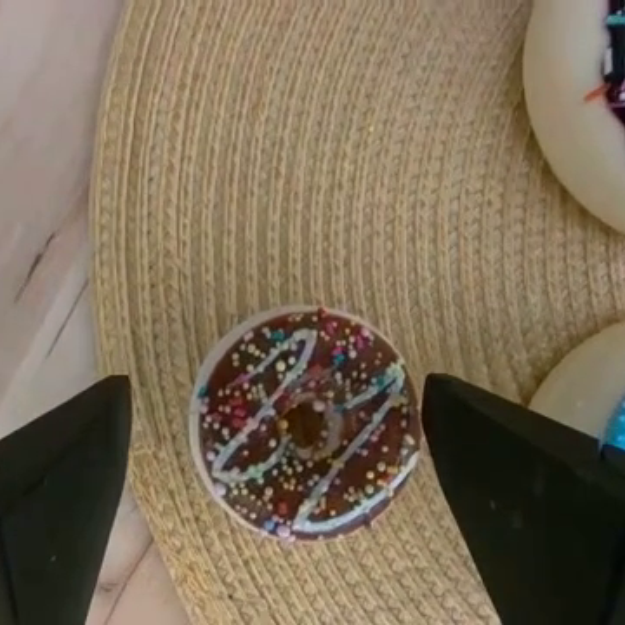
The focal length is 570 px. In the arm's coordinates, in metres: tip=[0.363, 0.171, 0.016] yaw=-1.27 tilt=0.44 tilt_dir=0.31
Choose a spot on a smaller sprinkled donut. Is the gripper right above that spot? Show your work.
Smaller sprinkled donut: pixel (302, 407)
Where the gripper would land: (292, 405)
Offset right in the picture: about 0.002 m
Offset up in the picture: about 0.000 m
Picture right, in the arm's axes = (cos(yaw), sin(yaw)) = (cos(-1.27), sin(-1.27)) = (0.296, -0.955)
Picture up, in the arm's axes = (-sin(yaw), cos(yaw)) = (0.955, 0.296)
Move = offset right * picture right + offset up * picture up = 0.002 * (0.296, -0.955) + 0.000 * (0.955, 0.296) = (0.001, -0.002) m
Goal = tip + move = (0.363, 0.171) + (0.001, -0.002) = (0.364, 0.169) m
Distance to move = sqrt(0.001^2 + (-0.002)^2) = 0.002 m
Lined up (within 0.02 m)? 0.002 < 0.02, so yes
